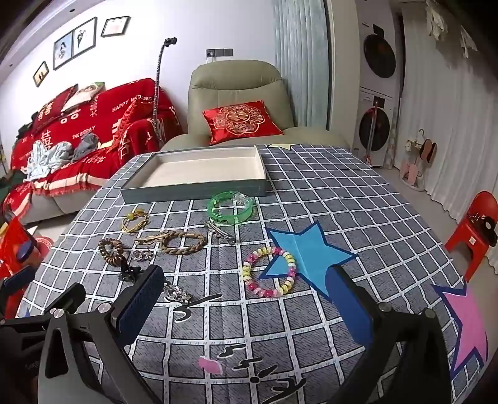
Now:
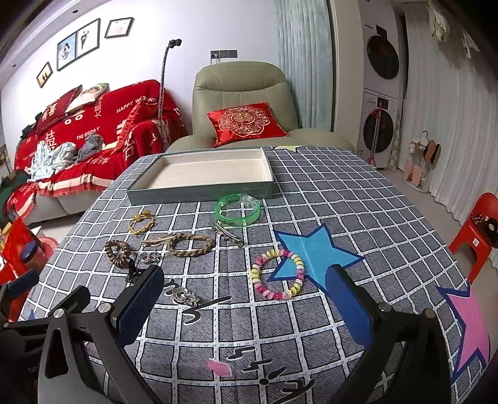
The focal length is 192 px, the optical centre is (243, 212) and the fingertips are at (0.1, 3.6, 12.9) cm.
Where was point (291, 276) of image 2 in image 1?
[283, 273]
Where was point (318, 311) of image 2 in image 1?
[310, 309]
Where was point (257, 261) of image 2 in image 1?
[249, 259]
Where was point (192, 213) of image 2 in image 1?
[185, 210]
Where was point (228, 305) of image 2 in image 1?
[219, 303]
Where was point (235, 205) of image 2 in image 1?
[228, 203]
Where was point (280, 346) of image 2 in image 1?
[271, 344]
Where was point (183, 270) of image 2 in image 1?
[175, 268]
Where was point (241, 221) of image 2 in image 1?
[233, 219]
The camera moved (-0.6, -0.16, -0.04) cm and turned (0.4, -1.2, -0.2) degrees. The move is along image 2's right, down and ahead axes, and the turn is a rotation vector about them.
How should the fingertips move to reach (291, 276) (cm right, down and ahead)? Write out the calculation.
In image 1: (283, 273)
Lens distortion: small
Without the rotation = (283, 273) rotated by (-0.4, 1.2, 0.2) degrees = (287, 275)
Shift in x = 287 - 291 = -4 px, too small to triangulate
Depth ≈ 21.1 cm
Right of the camera ≈ 5.6 cm
Down from the camera ≈ 7.5 cm
Offset = (right, down, depth) - fingertips = (5.6, 7.5, 21.1) - (0.1, 3.6, 12.9) = (5.5, 3.9, 8.2) cm
If I closed now, would that point be between the fingertips? no
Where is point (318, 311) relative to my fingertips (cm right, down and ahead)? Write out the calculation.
In image 1: (310, 309)
Lens distortion: too large to triangulate
Depth ≈ 17.0 cm
Right of the camera ≈ 7.8 cm
Down from the camera ≈ 10.4 cm
Offset = (right, down, depth) - fingertips = (7.8, 10.4, 17.0) - (0.1, 3.6, 12.9) = (7.7, 6.8, 4.1) cm
If I closed now, would that point be between the fingertips? no
